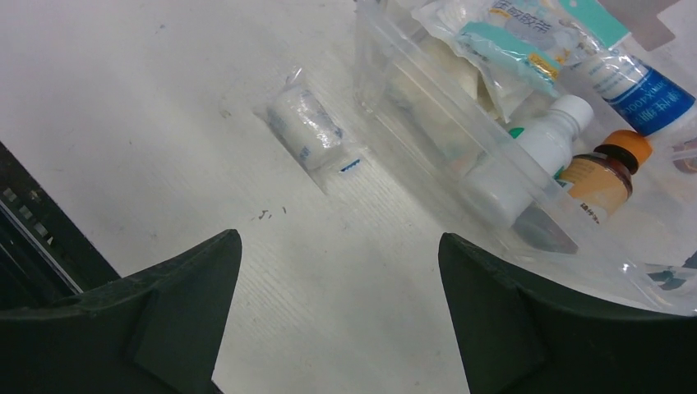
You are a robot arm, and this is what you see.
Question: Work out whether the surface at <666, 167> or the surface at <576, 308> is the more distant one.
Answer: the surface at <666, 167>

Question: Measure the surface at <656, 198> to the surface at <666, 167>, straight line.
Answer: 0.026 m

Question: Camera distance of the surface at <696, 235>?
Answer: 0.274 m

Question: Give me the depth of the surface at <182, 106>.
Answer: 0.272 m

